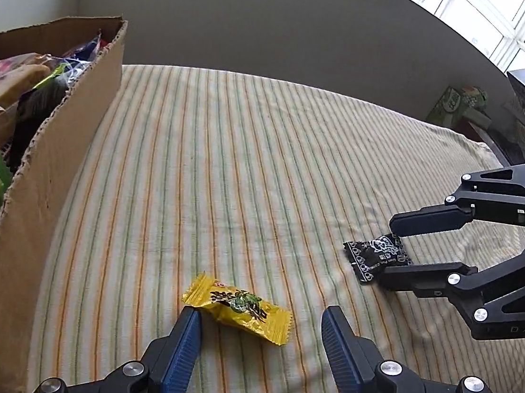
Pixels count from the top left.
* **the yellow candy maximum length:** 48 mm
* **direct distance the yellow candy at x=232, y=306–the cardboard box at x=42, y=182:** 96 mm
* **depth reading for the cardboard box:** 94 mm
